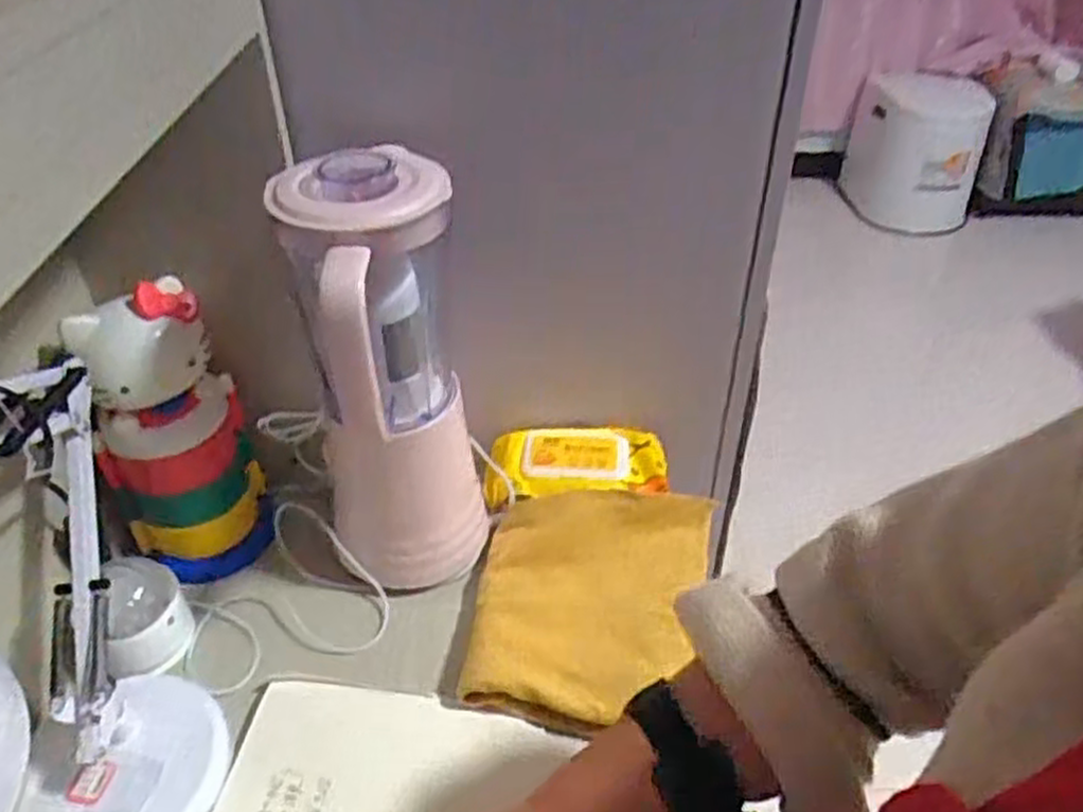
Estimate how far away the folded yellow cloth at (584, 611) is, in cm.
65.9
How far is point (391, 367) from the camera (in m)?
0.574
